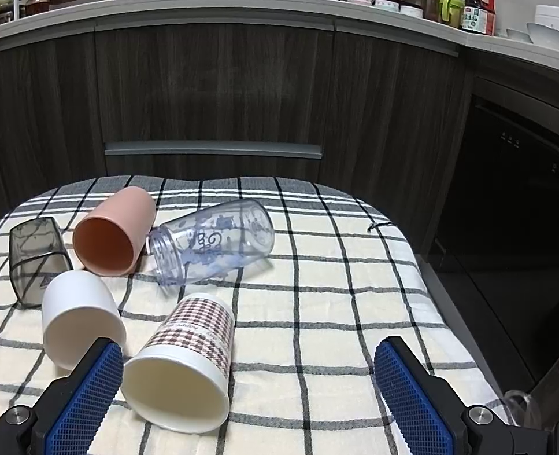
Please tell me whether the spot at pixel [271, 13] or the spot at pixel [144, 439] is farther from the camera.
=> Probably the spot at pixel [271, 13].
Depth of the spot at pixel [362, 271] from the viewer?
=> Roughly 40.2 cm.
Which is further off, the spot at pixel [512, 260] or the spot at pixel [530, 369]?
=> The spot at pixel [512, 260] is farther.
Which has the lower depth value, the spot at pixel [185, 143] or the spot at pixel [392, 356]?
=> The spot at pixel [392, 356] sits closer.
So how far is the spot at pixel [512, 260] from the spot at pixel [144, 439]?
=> Close to 81.4 cm.
